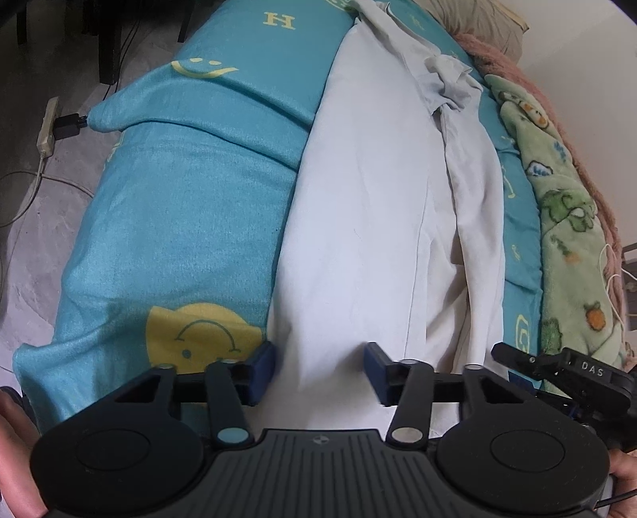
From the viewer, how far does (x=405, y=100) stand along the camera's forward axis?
0.306 metres

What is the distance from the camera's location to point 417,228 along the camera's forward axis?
241 millimetres

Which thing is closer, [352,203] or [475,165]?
[352,203]

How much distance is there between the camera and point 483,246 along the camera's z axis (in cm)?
24.8

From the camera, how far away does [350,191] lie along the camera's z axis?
0.207m

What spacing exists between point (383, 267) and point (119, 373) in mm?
178

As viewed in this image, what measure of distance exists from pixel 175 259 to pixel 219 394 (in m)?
0.112

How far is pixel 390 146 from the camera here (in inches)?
10.15

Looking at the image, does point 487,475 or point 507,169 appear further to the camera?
point 507,169

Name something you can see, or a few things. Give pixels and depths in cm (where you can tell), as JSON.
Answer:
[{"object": "green patterned blanket", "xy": [557, 207], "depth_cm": 50.3}, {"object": "power strip", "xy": [47, 127]}, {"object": "white garment", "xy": [378, 191], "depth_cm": 23.0}, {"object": "teal bed cover", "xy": [179, 222], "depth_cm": 17.0}]

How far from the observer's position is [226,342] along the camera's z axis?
0.157m

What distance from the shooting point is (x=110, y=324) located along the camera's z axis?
133 mm

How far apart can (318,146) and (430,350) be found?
0.584 feet

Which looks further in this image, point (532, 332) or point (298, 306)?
point (532, 332)

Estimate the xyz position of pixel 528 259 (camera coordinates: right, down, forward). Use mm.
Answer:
(393, -34, 463)

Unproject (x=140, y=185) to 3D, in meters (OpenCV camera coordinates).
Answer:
(-0.125, -0.064, 0.170)

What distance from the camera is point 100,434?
49 millimetres

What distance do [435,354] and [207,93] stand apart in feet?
0.932
